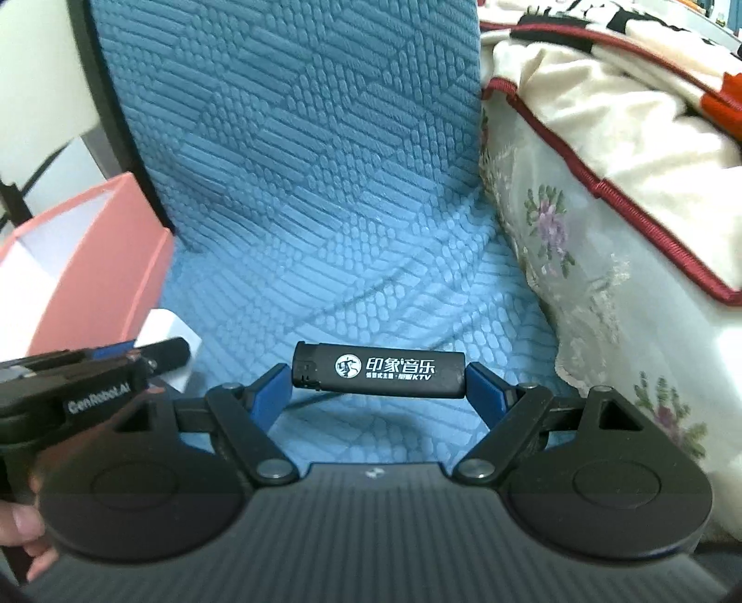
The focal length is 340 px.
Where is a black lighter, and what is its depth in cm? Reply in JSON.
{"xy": [379, 369], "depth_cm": 12.8}
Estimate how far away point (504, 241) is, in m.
0.330
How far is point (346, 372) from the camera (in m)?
0.128
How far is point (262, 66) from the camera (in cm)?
24.6
